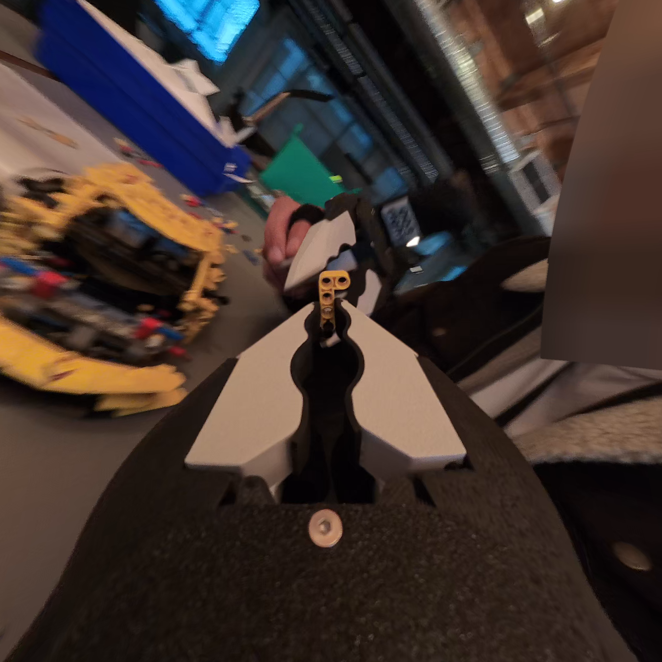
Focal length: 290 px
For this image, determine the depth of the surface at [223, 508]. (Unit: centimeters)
5.3cm, roughly.

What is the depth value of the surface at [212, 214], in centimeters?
It's roughly 49.9cm from the lens.

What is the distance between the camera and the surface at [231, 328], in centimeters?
I'd say 29.6cm.

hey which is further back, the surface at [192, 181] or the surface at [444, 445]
The surface at [192, 181] is more distant.

